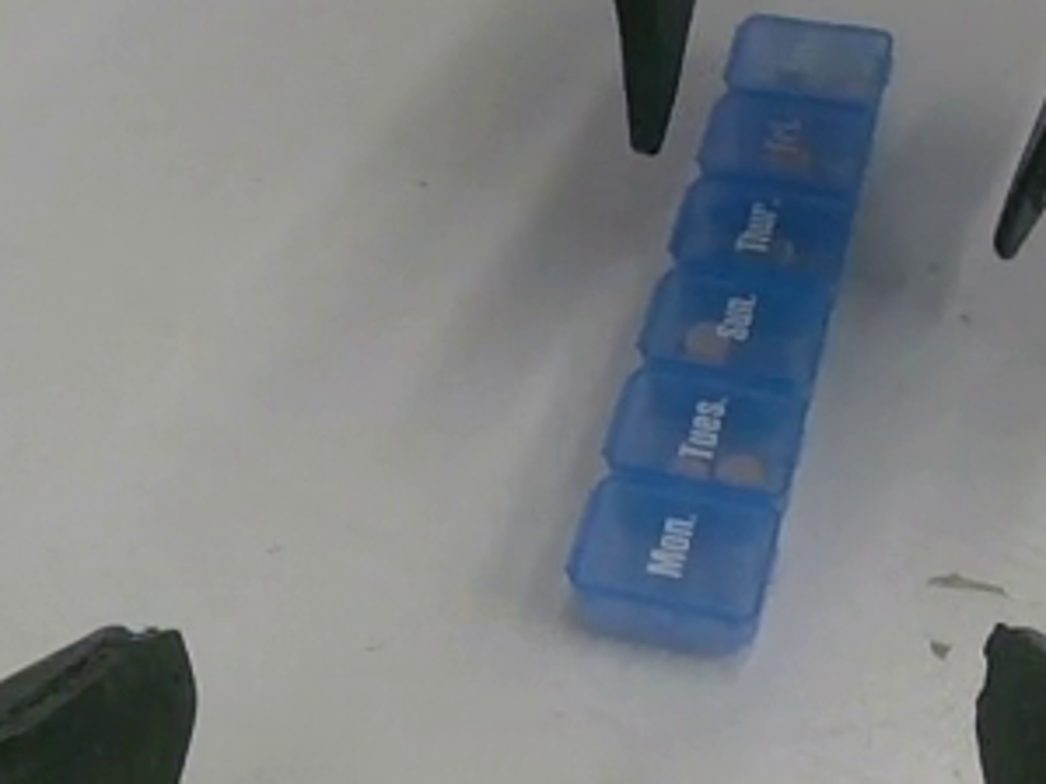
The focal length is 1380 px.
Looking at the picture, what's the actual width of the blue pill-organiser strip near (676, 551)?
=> approx. 3.9 centimeters
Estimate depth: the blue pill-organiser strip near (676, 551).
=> approx. 27.4 centimeters
